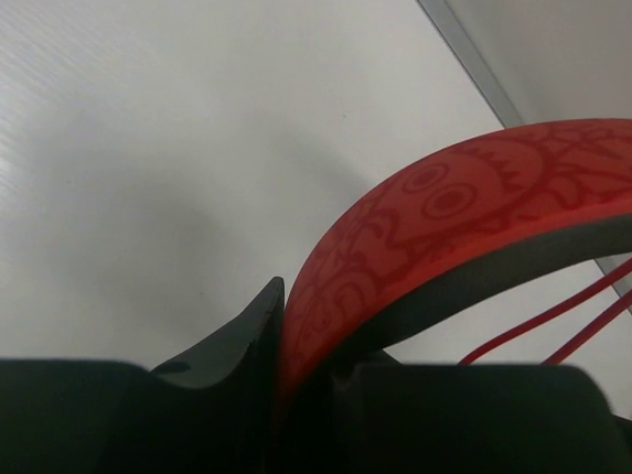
Operator: Please tell me whether pixel (43,24) or pixel (323,14) is farther from the camera.
Options: pixel (323,14) | pixel (43,24)
Robot: pixel (323,14)
Operator: Estimate the camera's range to pixel (341,258).
Options: 0.078 meters | 0.041 meters
Robot: 0.078 meters
Operator: Judging from the image, how far is pixel (341,258) from pixel (552,356)?
Options: 0.556 meters | 0.805 meters | 0.384 meters
Robot: 0.556 meters
